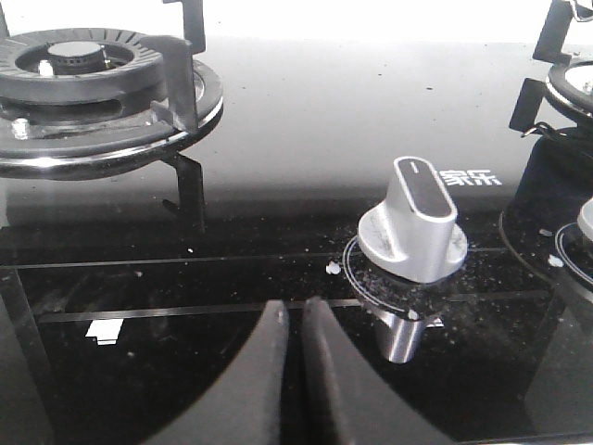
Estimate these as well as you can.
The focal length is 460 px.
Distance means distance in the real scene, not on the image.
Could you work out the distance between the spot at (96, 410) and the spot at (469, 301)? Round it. 5 in
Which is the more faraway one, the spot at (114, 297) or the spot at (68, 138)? the spot at (68, 138)
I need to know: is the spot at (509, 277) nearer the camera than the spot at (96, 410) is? no
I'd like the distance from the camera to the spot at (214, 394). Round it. 3 in
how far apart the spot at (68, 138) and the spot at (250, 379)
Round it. 9 in
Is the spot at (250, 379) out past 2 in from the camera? yes
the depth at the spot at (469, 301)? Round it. 7 in
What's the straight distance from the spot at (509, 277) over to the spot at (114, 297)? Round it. 6 in
